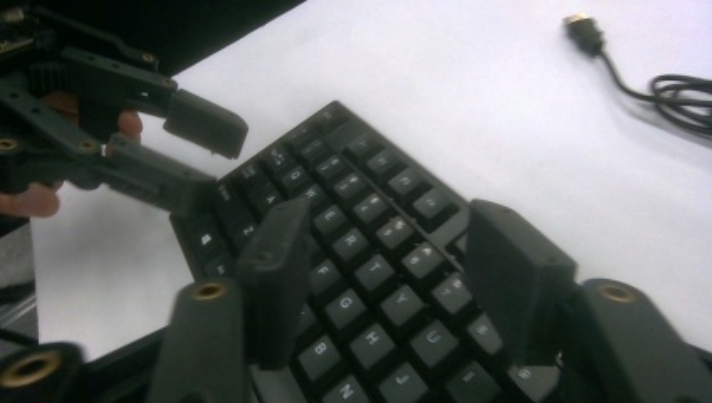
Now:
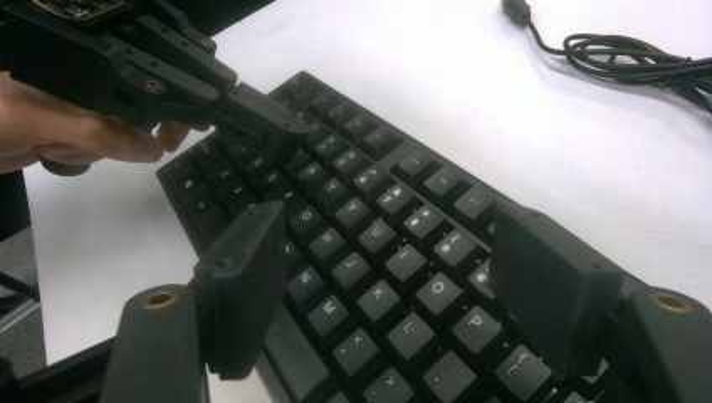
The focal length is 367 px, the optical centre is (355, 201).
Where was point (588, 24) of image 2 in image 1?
[675, 58]
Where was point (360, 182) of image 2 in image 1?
[410, 263]
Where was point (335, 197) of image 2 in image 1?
[380, 280]
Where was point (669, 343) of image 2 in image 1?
on the gripper
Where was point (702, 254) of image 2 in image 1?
out of view
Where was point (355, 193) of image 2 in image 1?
[403, 275]
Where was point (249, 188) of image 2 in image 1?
hidden
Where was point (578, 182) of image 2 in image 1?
[676, 276]
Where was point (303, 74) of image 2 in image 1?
[336, 106]
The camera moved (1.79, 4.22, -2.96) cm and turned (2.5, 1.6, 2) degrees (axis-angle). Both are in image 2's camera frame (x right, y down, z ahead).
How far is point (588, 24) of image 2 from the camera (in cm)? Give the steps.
Same point in image 1: (675, 58)
Lens distortion: small
Corrected for the turn = (675, 58) rotated by (-2.5, -1.6, -2) degrees = (648, 69)
Parallax in x = 648 - 588 = 60 px
Pixels from centre = 648 - 355 = 293 px
Depth = (focal length * move right - pixels from centre * move ahead) / parallax = (367 * 1.79 - 293 * (-2.96)) / 60 = (656.93 - (-867.28)) / 60 = 1524.21 / 60 = 25.4 cm
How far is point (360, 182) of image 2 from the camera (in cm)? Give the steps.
Same point in image 1: (410, 263)
Lens distortion: small
Corrected for the turn = (410, 263) rotated by (-2.5, -1.6, -2) degrees = (402, 278)
Parallax in y = 278 - 182 = 96 px
Pixels from centre = 278 - 201 = 77 px
Depth = (focal length * move down - pixels from centre * move ahead) / parallax = (367 * 4.22 - 77 * (-2.96)) / 96 = (1548.74 - (-227.92)) / 96 = 1776.66 / 96 = 18.5 cm
